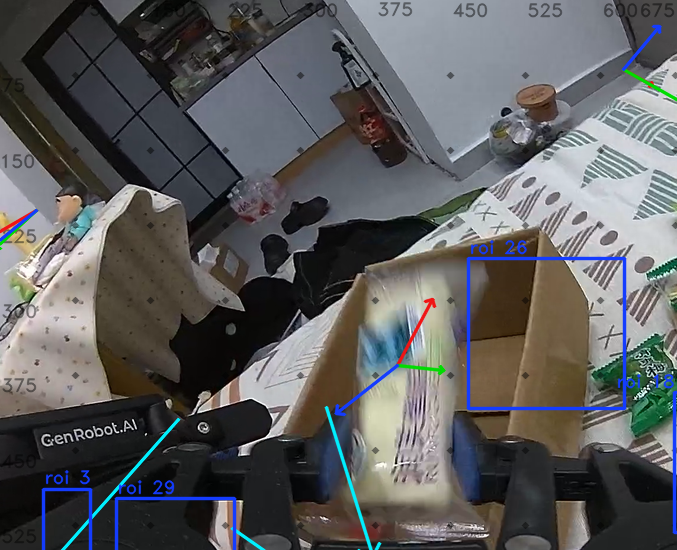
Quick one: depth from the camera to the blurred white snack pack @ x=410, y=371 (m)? About 0.14 metres.
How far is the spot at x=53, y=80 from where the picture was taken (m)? About 2.36 metres.
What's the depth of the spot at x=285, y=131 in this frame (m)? About 2.45 metres.
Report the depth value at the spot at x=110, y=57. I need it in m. About 2.42 metres.
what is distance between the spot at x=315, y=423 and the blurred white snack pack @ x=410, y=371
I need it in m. About 0.17 metres.
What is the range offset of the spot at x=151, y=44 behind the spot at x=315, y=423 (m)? About 2.11 metres.
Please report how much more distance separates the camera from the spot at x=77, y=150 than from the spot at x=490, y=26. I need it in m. About 1.42 metres.
